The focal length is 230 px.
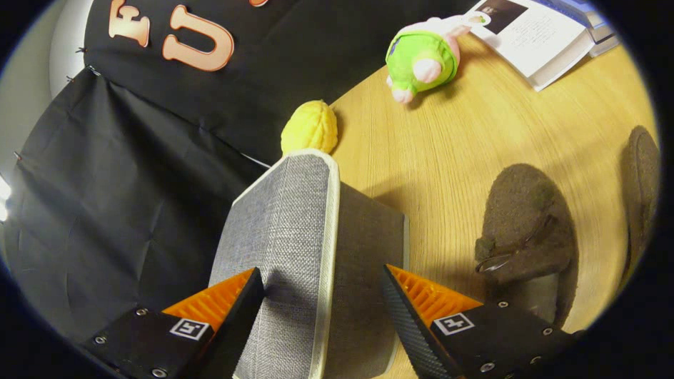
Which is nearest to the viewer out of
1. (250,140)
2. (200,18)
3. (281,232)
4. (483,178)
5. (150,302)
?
(281,232)

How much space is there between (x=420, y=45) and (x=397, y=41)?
1.88 inches

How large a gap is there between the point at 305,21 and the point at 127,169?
38.26 inches

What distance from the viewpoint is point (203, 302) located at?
0.09m

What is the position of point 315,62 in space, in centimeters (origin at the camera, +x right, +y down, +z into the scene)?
(-6.1, -44.6, 61.9)

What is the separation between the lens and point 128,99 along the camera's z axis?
0.72 metres

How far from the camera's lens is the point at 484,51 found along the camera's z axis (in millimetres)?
281

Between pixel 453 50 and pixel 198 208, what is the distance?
3.524 feet

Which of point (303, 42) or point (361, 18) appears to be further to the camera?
point (303, 42)

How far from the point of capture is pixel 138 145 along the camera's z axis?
2.504 ft

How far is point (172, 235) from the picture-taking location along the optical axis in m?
0.80

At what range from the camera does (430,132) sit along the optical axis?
33.2cm

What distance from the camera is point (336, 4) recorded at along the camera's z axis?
0.42m

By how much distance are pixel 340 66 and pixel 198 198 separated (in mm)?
845

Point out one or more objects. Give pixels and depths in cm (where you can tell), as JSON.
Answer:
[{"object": "yellow toy", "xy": [310, 128], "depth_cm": 48.4}, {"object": "green plush", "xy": [423, 59], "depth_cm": 25.6}, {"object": "storage box", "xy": [350, 279]}, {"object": "wooden table", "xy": [428, 150], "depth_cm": 32.2}]

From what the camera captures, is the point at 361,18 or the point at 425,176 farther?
the point at 361,18

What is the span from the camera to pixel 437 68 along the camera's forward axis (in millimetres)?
255

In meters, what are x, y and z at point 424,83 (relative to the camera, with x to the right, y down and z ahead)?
(0.139, -0.183, 0.309)
